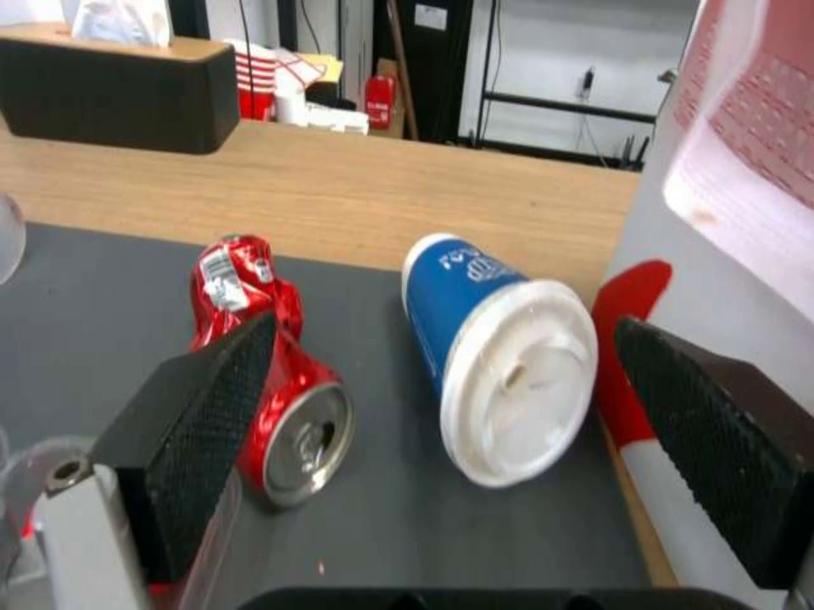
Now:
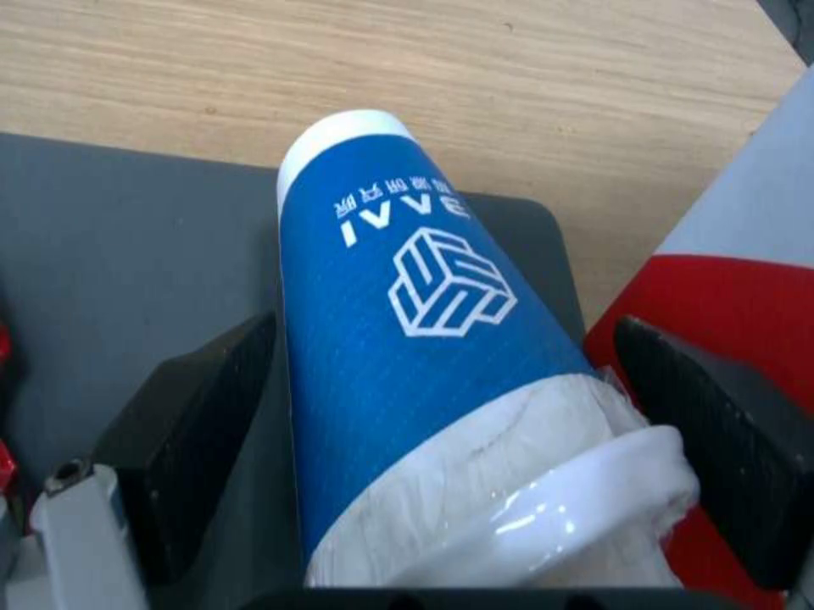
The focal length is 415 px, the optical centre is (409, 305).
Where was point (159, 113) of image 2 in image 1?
[336, 247]
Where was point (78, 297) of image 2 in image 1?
[308, 319]
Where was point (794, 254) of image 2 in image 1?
[638, 259]
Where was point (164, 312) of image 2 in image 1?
[348, 328]
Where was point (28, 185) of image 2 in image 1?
[282, 274]
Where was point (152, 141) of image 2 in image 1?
[334, 259]
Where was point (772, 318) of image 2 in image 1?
[636, 287]
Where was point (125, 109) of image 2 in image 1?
[320, 245]
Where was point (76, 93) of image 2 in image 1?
[297, 239]
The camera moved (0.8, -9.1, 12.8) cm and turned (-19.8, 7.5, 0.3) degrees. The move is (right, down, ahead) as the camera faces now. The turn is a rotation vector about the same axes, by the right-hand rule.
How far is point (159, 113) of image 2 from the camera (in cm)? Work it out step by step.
Same point in image 1: (336, 247)
Lens distortion: small, but non-square pixels can throw off triangulation
Estimated depth ≈ 19.3 cm
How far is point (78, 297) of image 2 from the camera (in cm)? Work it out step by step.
Same point in image 1: (308, 319)
Lens distortion: small
Without the rotation = (308, 319) rotated by (19.8, -7.5, -0.3) degrees = (240, 169)
Parallax in x = 240 - 78 = 162 px
Pixels from centre = 240 - 409 = -169 px
Depth = (focal length · move right - pixels from centre · move ahead) / parallax = (415 · 0.8 - (-169) · 12.8) / 162 = (332 - (-2163.2)) / 162 = 2495.2 / 162 = 15.4 cm
